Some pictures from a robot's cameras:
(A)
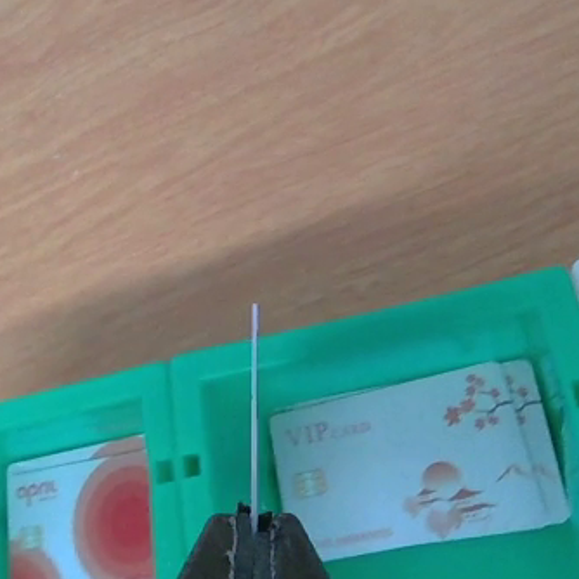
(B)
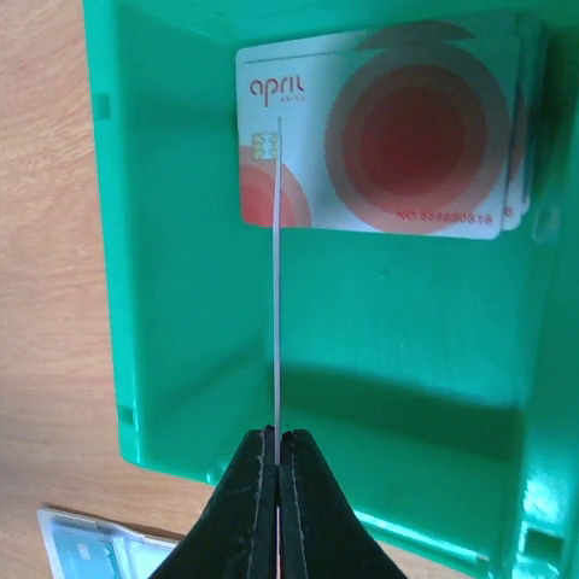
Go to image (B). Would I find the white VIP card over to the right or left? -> Right.
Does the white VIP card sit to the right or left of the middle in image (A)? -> Right.
